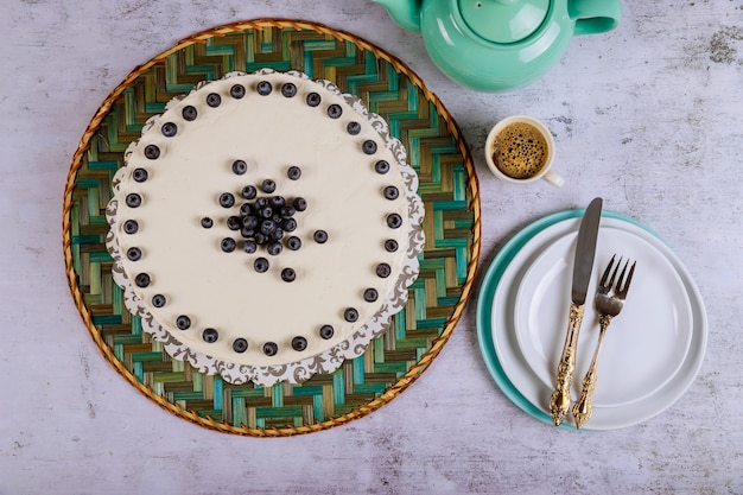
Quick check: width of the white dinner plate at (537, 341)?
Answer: 0.229 m
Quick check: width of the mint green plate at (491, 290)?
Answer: 0.234 m
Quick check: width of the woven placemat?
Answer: 0.423 m
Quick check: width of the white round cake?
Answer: 0.313 m
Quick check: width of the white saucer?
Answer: 0.179 m
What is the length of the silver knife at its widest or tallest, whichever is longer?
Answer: 0.224 m
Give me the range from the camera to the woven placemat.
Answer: 1.053 m
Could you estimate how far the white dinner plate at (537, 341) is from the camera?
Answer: 1.033 m
